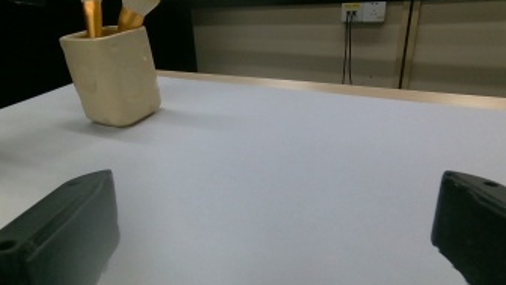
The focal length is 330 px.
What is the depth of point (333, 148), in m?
0.32
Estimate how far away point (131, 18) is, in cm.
38.2
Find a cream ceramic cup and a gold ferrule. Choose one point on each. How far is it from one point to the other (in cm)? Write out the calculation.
Cream ceramic cup: at (109, 61), depth: about 36.3 cm
Gold ferrule: at (91, 5), depth: about 37.3 cm
Difference in the image plane: about 7.2 cm
Depth difference = 37.3 - 36.3 = 1.0 cm
Distance = sqrt(difference in the image plane^2 + depth difference^2) = sqrt(7.2^2 + 1.0^2) = 7.3 cm
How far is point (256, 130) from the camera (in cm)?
36.8
